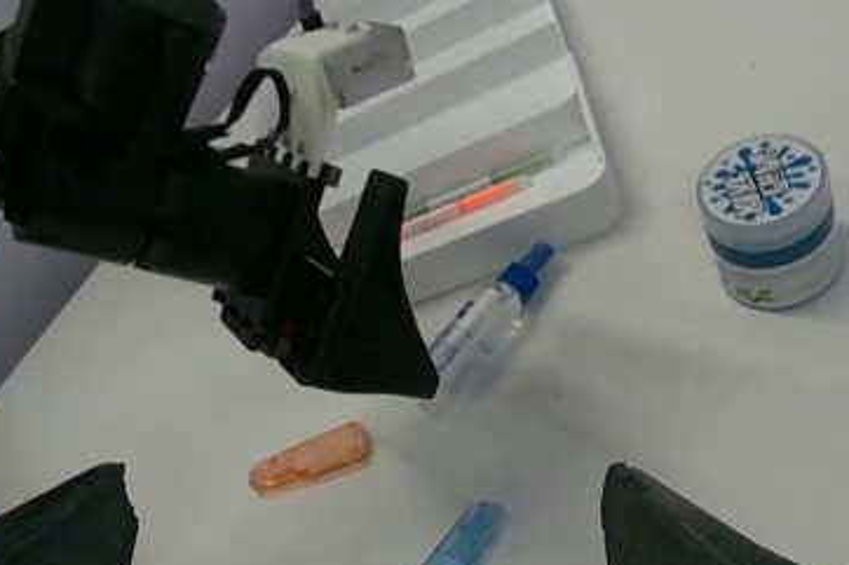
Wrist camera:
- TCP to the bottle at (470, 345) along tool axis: 28.7 centimetres.
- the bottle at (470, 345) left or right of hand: Right.
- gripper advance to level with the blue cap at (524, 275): 32.7 centimetres.
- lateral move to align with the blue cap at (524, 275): 7.9 centimetres to the right.
